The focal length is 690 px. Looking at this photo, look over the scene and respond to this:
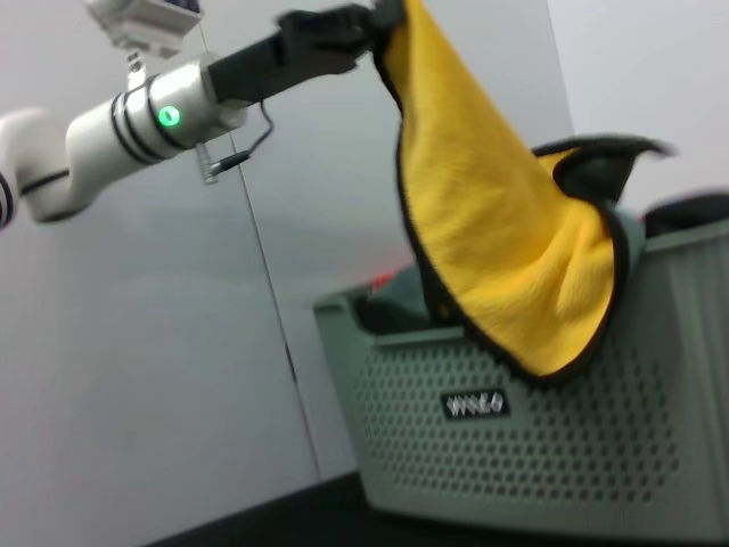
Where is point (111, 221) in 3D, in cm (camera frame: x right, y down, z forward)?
(-25.1, -5.2, 67.0)

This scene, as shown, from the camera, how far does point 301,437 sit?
28.66 inches

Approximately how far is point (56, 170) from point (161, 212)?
183mm

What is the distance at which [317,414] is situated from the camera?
733 millimetres

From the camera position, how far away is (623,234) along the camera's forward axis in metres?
0.399

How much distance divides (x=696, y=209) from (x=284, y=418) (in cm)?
44.0

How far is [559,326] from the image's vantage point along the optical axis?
417 mm

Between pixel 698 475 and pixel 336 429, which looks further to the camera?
pixel 336 429

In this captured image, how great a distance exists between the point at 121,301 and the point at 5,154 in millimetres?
220

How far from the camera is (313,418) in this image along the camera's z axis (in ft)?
2.400

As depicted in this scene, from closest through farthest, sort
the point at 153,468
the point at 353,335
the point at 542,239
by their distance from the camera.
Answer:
the point at 542,239
the point at 353,335
the point at 153,468

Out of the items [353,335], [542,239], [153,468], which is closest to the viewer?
[542,239]

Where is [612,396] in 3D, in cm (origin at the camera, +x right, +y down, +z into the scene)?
(15.3, 7.7, 44.2)

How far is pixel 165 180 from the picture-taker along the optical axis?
2.242 ft

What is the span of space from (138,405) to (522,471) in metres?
0.386

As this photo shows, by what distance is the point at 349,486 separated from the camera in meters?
0.699

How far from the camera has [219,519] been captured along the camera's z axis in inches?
27.38

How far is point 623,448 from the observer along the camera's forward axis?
44.6cm

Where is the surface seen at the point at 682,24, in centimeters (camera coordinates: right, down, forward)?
(28.1, -22.7, 63.1)

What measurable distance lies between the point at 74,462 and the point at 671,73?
67.7 cm

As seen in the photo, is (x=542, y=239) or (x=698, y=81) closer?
(x=542, y=239)

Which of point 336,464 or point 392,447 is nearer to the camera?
point 392,447

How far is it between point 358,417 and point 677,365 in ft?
0.879
